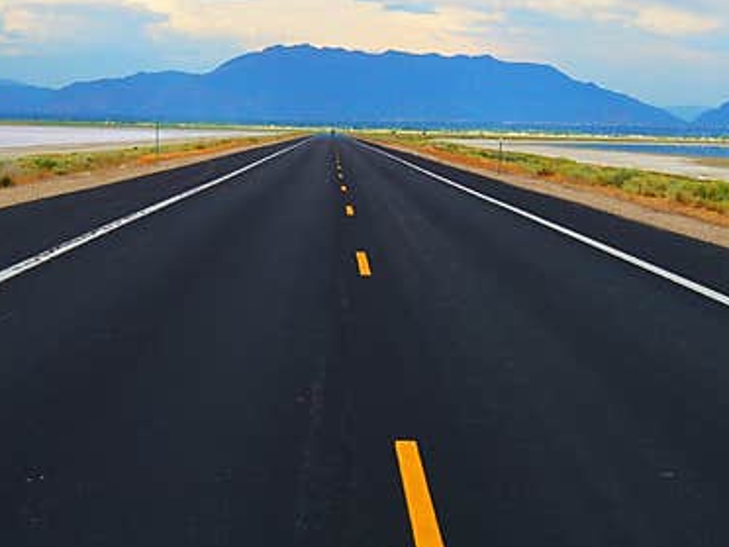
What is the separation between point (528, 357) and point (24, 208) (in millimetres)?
17247

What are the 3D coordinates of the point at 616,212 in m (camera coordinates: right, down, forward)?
(6.58, -1.63, 25.77)

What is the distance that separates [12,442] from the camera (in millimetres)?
6069

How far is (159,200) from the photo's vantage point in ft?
81.0

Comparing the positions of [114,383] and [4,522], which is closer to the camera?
[4,522]

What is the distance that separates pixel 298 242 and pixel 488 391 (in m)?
9.36

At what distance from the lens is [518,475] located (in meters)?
5.69

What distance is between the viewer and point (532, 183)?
38978mm

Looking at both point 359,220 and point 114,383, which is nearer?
point 114,383

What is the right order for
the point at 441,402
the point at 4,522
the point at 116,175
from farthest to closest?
the point at 116,175, the point at 441,402, the point at 4,522

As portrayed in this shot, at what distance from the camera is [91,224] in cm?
1881

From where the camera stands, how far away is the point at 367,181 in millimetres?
34515

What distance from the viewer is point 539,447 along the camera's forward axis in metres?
6.20

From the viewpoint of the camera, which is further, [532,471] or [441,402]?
[441,402]

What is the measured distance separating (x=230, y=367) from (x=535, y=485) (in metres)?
3.25

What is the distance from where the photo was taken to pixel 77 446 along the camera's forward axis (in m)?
6.02

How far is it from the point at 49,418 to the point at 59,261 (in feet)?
24.7

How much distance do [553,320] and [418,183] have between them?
24.3 m

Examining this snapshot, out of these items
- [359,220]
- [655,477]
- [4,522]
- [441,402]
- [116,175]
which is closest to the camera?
[4,522]

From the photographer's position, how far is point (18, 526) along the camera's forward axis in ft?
15.8

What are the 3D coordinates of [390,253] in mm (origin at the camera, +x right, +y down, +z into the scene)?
(404, -328, 15265)

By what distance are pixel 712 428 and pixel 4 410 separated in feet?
15.6

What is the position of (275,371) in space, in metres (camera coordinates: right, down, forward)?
(-0.72, 0.77, 7.97)
